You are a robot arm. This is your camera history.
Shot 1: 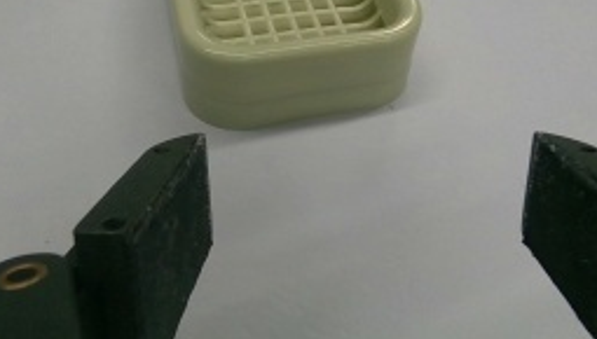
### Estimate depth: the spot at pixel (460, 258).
~15.9cm

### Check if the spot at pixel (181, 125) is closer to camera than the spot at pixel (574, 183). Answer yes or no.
no

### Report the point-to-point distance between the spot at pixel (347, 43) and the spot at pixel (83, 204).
~9.8cm

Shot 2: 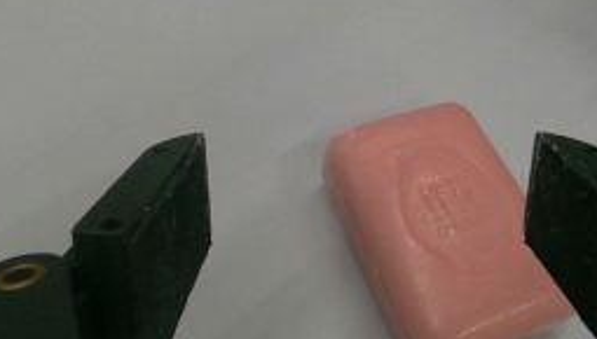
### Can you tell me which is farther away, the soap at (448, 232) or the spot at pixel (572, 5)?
the spot at pixel (572, 5)

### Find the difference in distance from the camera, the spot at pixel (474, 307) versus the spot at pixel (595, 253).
~5.5cm

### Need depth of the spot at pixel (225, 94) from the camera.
~20.2cm

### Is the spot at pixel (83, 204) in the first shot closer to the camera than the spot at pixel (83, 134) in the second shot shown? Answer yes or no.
yes

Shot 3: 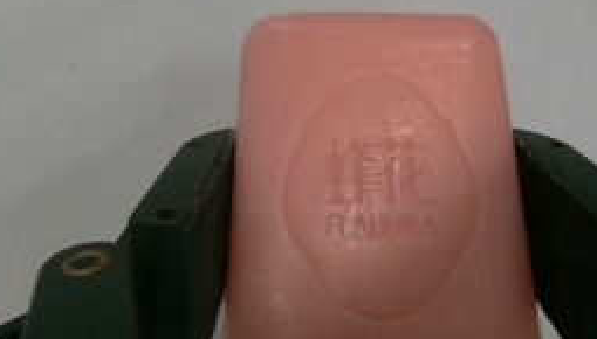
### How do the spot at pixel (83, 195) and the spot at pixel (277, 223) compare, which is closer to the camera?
the spot at pixel (277, 223)

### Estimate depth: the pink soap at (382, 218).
~7.6cm

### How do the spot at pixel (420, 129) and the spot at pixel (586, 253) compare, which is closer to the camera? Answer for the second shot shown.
the spot at pixel (586, 253)

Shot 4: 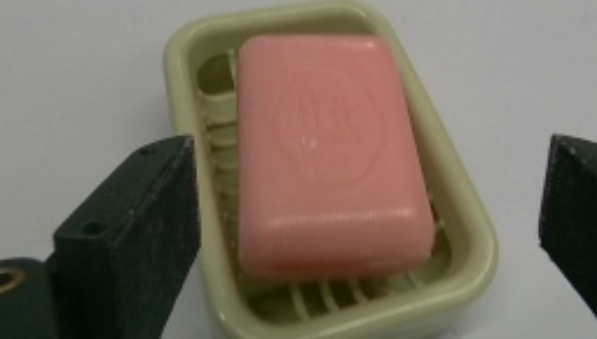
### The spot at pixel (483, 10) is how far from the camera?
~24.1cm

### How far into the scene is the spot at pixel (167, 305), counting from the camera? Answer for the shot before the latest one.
~7.0cm

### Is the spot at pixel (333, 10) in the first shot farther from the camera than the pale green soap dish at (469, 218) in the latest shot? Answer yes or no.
yes

